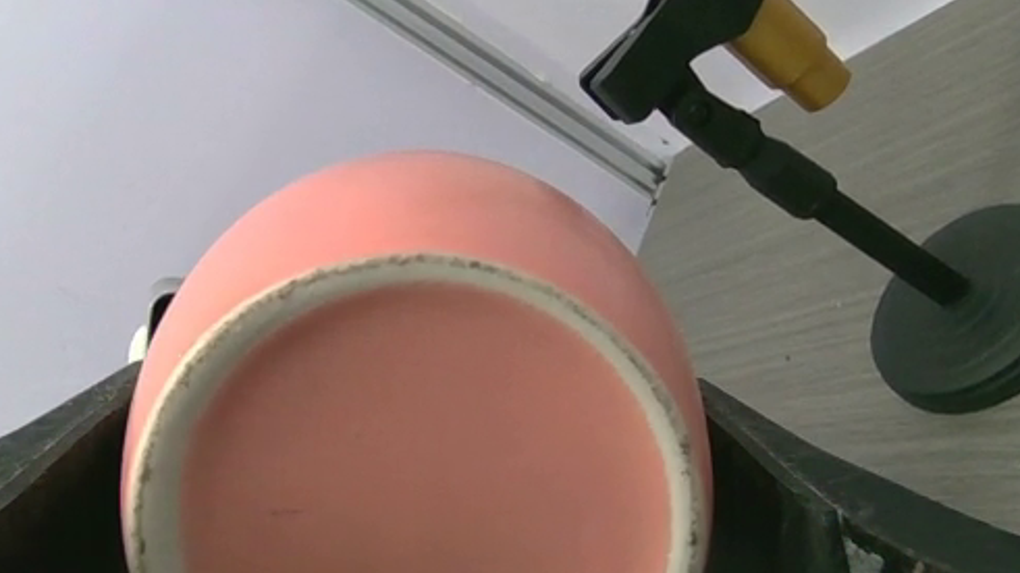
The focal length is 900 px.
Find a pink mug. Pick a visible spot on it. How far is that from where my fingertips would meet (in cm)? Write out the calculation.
Where the fingertips would meet: pixel (416, 395), depth ≈ 14.9 cm
Pink mug: pixel (414, 497), depth ≈ 10.0 cm
Forward = object depth - fingertip depth = 10.0 - 14.9 = -4.9 cm
Right of the fingertips ≈ 0.1 cm
Down from the fingertips ≈ 0.6 cm
Straight-line distance = sqrt(forward^2 + right^2 + down^2) = sqrt((-4.9)^2 + 0.1^2 + 0.6^2) = 4.9 cm
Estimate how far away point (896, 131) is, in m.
0.570
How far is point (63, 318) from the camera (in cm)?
70.7
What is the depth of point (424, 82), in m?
0.862
